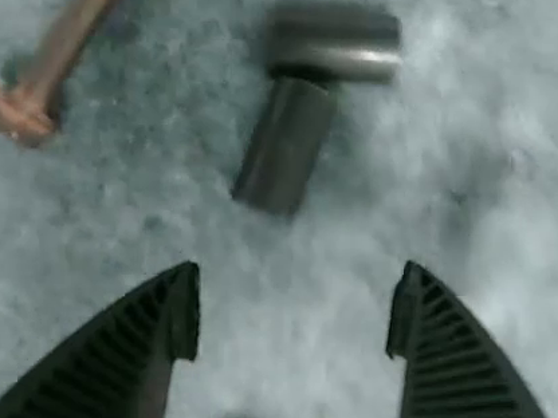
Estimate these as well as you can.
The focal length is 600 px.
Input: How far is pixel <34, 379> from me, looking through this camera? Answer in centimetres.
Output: 9.0 centimetres.
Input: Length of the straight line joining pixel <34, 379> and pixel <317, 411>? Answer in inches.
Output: 3.4 inches.
